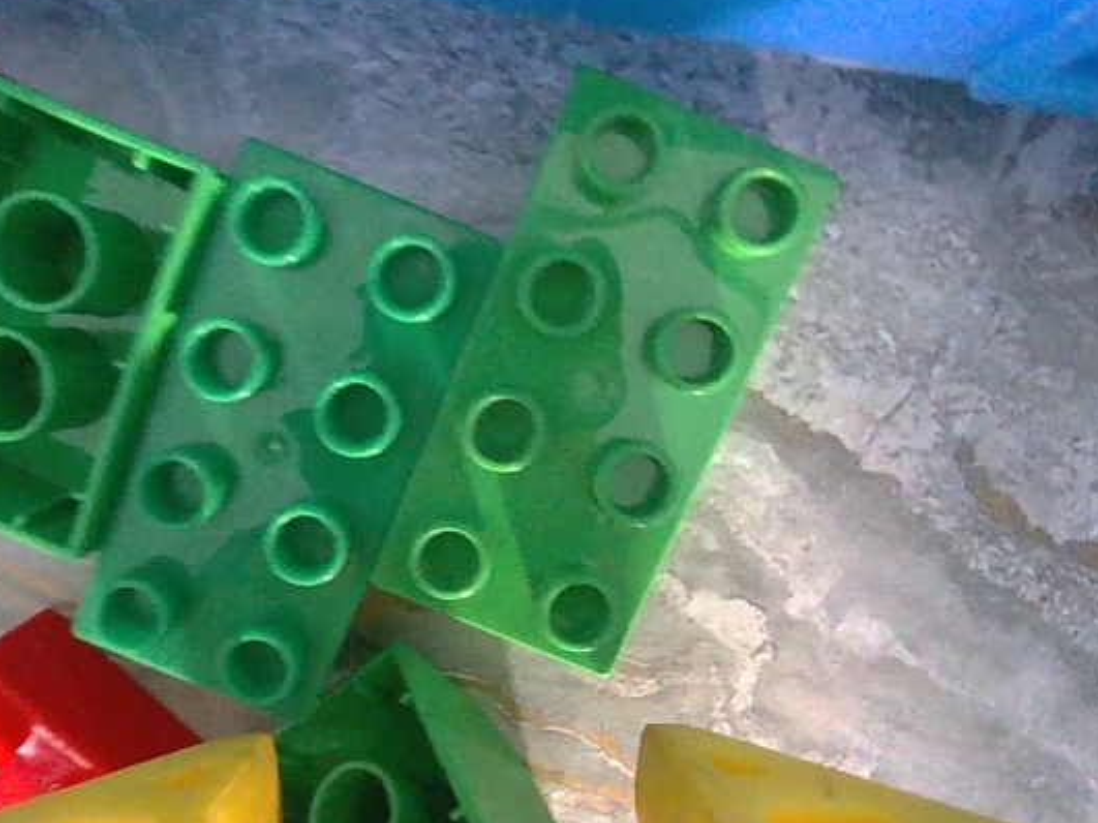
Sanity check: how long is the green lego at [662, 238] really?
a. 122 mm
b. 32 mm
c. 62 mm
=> c. 62 mm
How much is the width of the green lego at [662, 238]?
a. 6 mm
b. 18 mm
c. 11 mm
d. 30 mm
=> d. 30 mm
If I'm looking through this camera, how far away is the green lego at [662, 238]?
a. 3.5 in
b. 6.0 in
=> a. 3.5 in
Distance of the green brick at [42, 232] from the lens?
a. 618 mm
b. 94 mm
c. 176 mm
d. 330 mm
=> b. 94 mm
